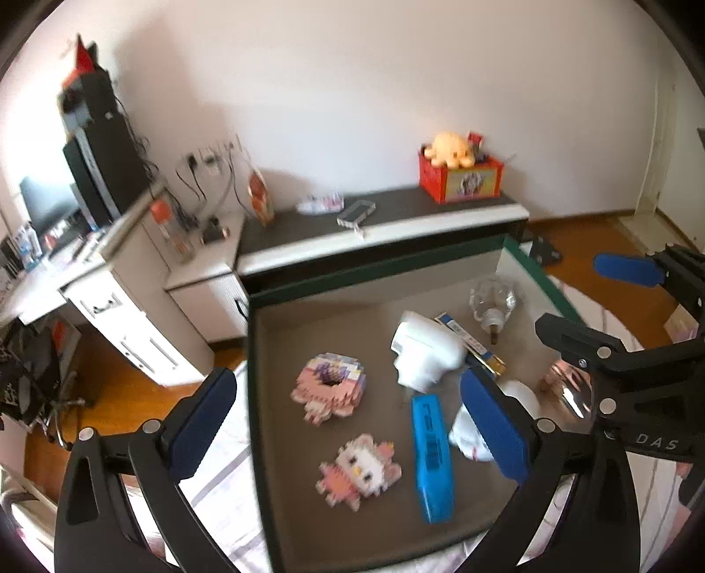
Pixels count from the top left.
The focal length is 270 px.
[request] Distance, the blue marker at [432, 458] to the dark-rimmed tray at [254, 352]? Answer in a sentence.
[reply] It comes to 15.8 centimetres.
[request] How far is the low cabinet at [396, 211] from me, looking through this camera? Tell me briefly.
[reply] 99.5 centimetres, roughly.
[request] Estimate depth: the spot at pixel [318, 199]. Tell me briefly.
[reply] Somewhere near 109.0 centimetres.
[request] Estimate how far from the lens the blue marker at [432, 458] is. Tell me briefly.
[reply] Somewhere near 15.5 centimetres.
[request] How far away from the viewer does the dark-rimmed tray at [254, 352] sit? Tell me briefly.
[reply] Somewhere near 20.7 centimetres.
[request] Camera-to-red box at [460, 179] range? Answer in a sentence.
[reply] The red box at [460, 179] sits about 94.0 centimetres away.
